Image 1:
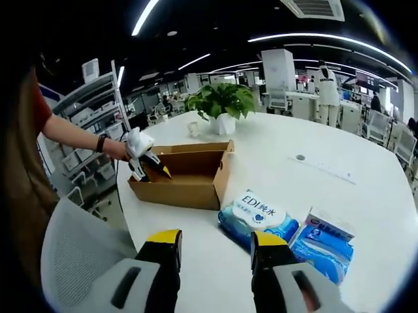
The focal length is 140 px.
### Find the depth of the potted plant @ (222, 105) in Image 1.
Estimated at 63.8 cm.

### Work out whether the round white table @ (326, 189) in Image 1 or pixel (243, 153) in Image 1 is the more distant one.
It's pixel (243, 153) in Image 1.

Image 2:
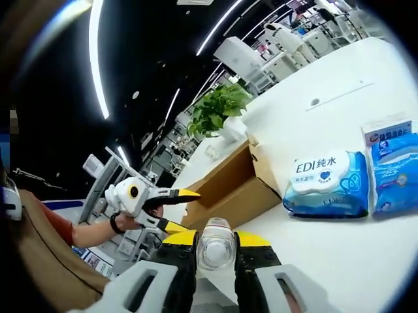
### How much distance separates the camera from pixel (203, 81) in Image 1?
Approximately 498.9 cm.

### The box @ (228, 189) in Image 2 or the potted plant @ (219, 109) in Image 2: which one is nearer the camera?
The box, it seems.

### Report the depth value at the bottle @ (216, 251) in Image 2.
Roughly 8.3 cm.

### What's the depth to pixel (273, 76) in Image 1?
It's 399.3 cm away.

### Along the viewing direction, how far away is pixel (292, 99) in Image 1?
Close to 247.3 cm.

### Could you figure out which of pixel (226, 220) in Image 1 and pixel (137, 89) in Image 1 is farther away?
Farther: pixel (137, 89) in Image 1

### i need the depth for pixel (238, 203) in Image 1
It's 26.6 cm away.

